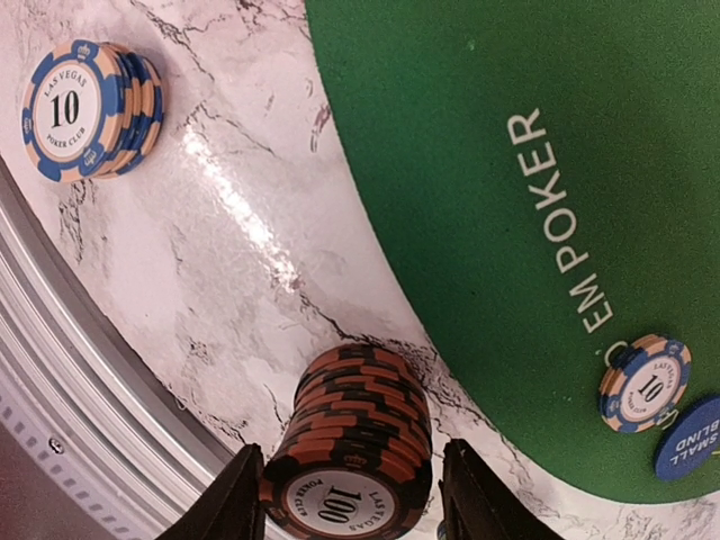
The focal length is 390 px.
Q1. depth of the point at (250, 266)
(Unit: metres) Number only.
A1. 0.109

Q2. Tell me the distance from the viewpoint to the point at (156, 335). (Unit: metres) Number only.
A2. 0.119

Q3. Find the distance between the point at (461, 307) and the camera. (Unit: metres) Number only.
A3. 0.106

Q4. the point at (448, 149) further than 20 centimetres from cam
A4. no

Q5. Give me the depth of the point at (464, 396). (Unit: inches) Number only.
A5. 4.7

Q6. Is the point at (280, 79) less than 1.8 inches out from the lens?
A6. no

